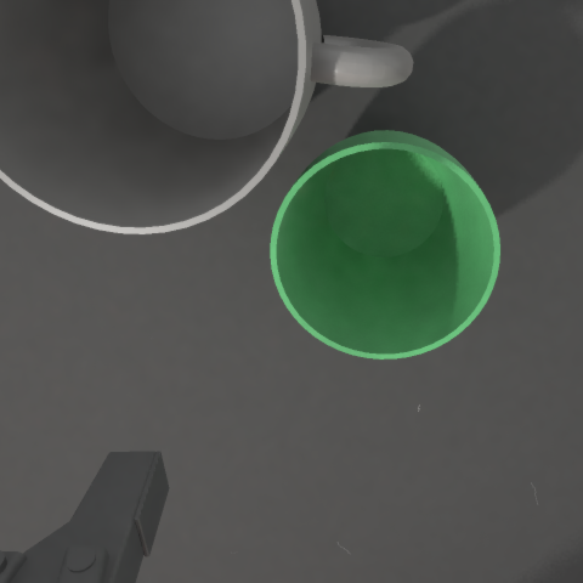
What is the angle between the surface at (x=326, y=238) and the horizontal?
75 degrees
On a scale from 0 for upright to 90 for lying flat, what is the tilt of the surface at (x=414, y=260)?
16 degrees
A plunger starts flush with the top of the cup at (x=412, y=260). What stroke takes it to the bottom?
0.068 m
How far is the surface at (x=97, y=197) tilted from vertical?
1 degree
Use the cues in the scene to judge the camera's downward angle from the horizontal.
66 degrees
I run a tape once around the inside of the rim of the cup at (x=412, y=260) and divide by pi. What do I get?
0.067 m
